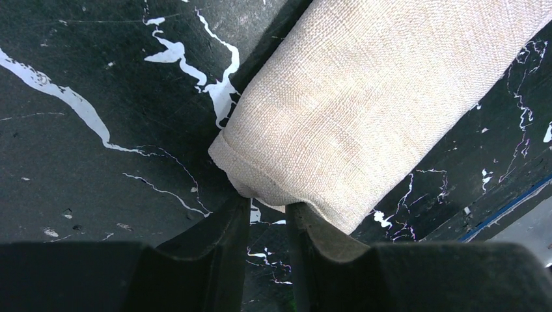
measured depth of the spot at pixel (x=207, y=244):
75 millimeters
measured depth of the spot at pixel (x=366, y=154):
121 millimeters
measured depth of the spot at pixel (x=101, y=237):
132 millimeters
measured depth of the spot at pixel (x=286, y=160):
110 millimeters
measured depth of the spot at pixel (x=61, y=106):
95 millimeters
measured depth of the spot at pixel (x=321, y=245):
73 millimeters
